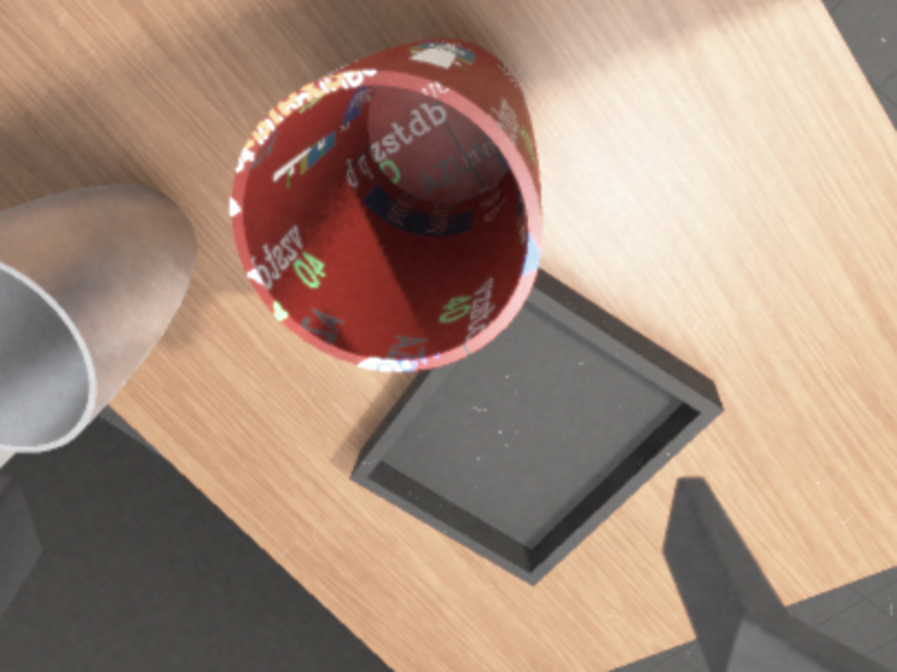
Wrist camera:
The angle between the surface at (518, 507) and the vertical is 90 degrees.
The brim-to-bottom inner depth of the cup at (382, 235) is 0.138 metres.
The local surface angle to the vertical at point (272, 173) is 2 degrees.
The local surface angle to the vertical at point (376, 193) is 5 degrees.
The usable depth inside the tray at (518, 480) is 0.020 metres.
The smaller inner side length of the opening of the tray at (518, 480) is 0.112 metres.
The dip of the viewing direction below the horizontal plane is 60 degrees.
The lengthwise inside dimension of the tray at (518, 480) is 0.143 metres.
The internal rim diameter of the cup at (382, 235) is 0.088 metres.
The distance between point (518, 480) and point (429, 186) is 0.178 metres.
